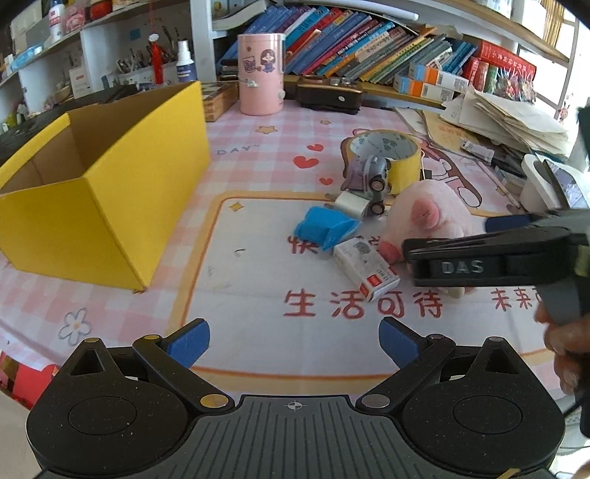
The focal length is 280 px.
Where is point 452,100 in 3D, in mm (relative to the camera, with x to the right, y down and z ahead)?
(374, -369, 505)

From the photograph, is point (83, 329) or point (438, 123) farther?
point (438, 123)

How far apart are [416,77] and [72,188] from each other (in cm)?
65.2

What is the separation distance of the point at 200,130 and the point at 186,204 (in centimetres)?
9.3

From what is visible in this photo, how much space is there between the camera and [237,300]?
0.209m

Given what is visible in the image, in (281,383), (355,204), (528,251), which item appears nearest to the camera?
(528,251)

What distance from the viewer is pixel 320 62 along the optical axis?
0.533m

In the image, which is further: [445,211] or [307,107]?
[307,107]

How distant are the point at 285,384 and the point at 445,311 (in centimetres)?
14.2

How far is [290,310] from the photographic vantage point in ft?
0.670

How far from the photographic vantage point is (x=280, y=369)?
0.174 meters

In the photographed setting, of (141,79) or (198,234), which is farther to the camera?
(141,79)

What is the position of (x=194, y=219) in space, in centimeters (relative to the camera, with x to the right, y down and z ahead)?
(-10.5, -3.6, 26.9)

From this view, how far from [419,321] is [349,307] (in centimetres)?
5.8

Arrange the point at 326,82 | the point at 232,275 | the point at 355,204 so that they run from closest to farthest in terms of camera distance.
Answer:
the point at 232,275, the point at 355,204, the point at 326,82

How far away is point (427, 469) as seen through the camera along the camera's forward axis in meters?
0.036

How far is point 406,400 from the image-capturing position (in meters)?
0.061

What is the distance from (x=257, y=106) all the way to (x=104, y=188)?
383 millimetres

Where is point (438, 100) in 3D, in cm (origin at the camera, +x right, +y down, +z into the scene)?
(33.6, -36.4, 51.6)

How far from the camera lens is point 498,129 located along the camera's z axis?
1.332 ft

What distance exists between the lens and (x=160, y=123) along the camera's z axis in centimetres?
20.1

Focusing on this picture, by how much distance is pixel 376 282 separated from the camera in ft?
0.674

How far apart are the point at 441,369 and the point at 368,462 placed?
0.158 feet
